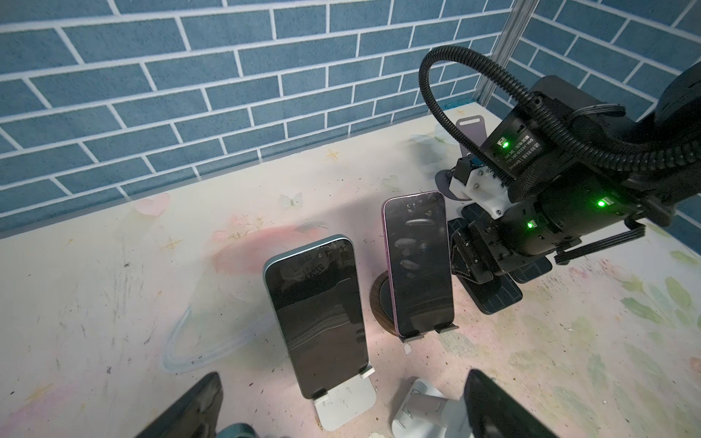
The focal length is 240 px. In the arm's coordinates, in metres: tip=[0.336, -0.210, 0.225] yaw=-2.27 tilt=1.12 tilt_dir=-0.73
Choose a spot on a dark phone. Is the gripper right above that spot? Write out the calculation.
Dark phone: pixel (417, 247)
Where the gripper would land: (328, 411)
Gap right in the picture ≈ 0.088 m
Gap up in the picture ≈ 0.130 m
Picture right, in the arm's axes = (cos(yaw), sin(yaw)) = (cos(-2.27), sin(-2.27)) = (-0.644, -0.765)
Picture up, in the arm's axes = (-sin(yaw), cos(yaw)) = (0.765, -0.644)
Move = gap right × picture right + gap up × picture up = 0.088 × (-0.644, -0.765) + 0.130 × (0.765, -0.644) = (0.043, -0.151) m
Goal = tip + move = (0.336, -0.210) + (0.043, -0.151) = (0.379, -0.361) m
Distance to move = √(0.043² + (-0.151)²) = 0.157 m
Lined up (within 0.02 m)? 0.157 ≥ 0.02, so no
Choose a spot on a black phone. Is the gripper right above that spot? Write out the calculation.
Black phone: pixel (310, 277)
Where the gripper would land: (328, 411)
Gap right in the picture ≈ -0.020 m
Gap up in the picture ≈ 0.070 m
Picture right, in the arm's axes = (cos(yaw), sin(yaw)) = (cos(-2.27), sin(-2.27)) = (-0.644, -0.765)
Picture up, in the arm's axes = (-sin(yaw), cos(yaw)) = (0.765, -0.644)
Move = gap right × picture right + gap up × picture up = -0.020 × (-0.644, -0.765) + 0.070 × (0.765, -0.644) = (0.066, -0.030) m
Goal = tip + move = (0.336, -0.210) + (0.066, -0.030) = (0.402, -0.240) m
Distance to move = √(0.066² + (-0.030)²) = 0.072 m
Lined up (within 0.02 m)? 0.072 ≥ 0.02, so no
